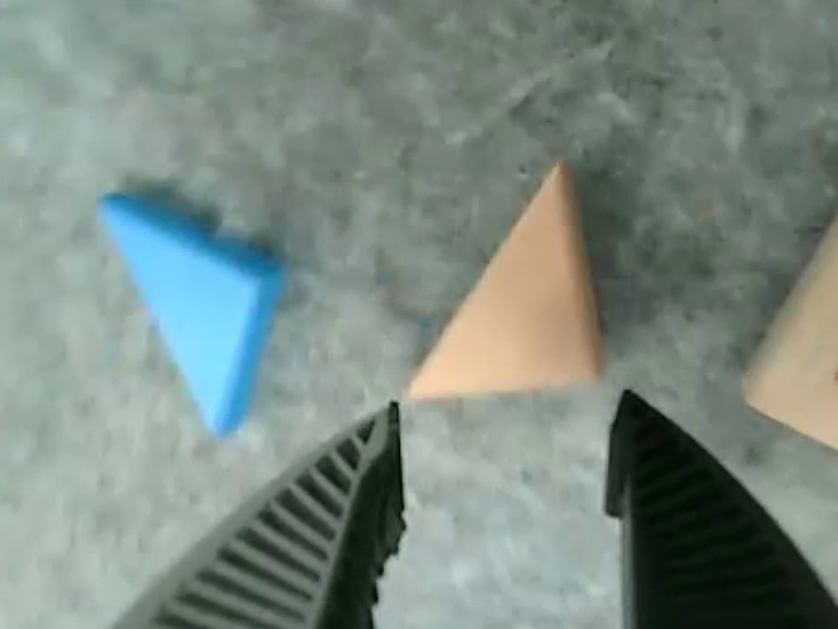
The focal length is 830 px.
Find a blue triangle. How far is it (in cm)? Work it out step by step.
Location: (201, 303)
Opposite edges: (157, 319), (277, 257)
Size in the image = √((277 − 157)² + (319 − 257)²) = 135 px
Real size ≈ 2.9 cm
Distance from the camera = focal length × real size / size in the image = 830 × 2.9 / 135 = 17.8 cm
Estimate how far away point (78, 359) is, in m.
0.20
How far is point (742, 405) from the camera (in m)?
0.15
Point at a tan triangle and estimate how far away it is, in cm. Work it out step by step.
Location: (520, 314)
Opposite edges: (481, 277), (601, 357)
Size in the image = √((601 − 481)² + (357 − 277)²) = 144 px
Real size ≈ 2.6 cm
Distance from the camera = focal length × real size / size in the image = 830 × 2.6 / 144 = 15.0 cm
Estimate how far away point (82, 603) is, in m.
0.21
